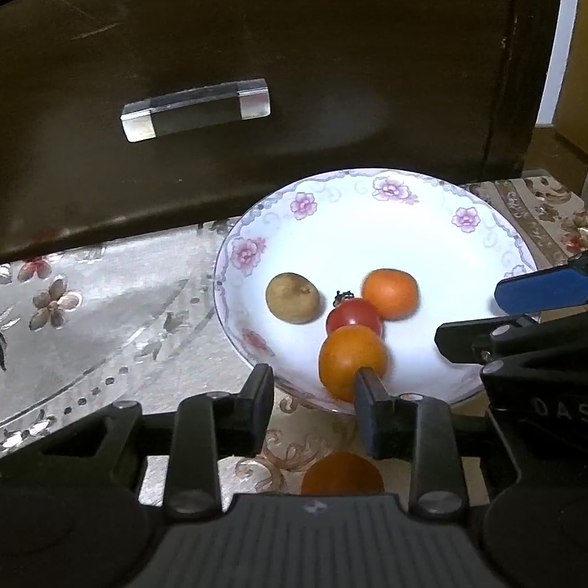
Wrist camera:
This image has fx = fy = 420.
Input: If the robot picked up the orange at pixel <345, 358>, would it need to carry it left or right to reach the shiny handle? Return JSON.
Output: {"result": "left"}
Input: To bring the shiny handle to the brownish fruit at pixel <292, 298>, should the robot move it toward the left or the right side of the image? Return JSON.
Output: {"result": "right"}
Input: In this wrist-camera shot, is the shiny handle to the right or the left of the red tomato at pixel <354, 316>? Return JSON.
Output: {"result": "left"}
Input: To get the mandarin onto the shiny handle, is the required image direction down or up? Return JSON.
Output: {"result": "up"}
Input: Image-space vertical direction needed to move the brownish fruit at pixel <292, 298> onto the shiny handle: up or down? Return JSON.
Output: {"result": "up"}
Input: Toward the mandarin: must the brownish fruit at pixel <292, 298> shift left or right in the frame? Return JSON.
Output: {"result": "right"}
Input: To get the orange at pixel <345, 358> onto the shiny handle, is the required image direction down or up? Return JSON.
Output: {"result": "up"}
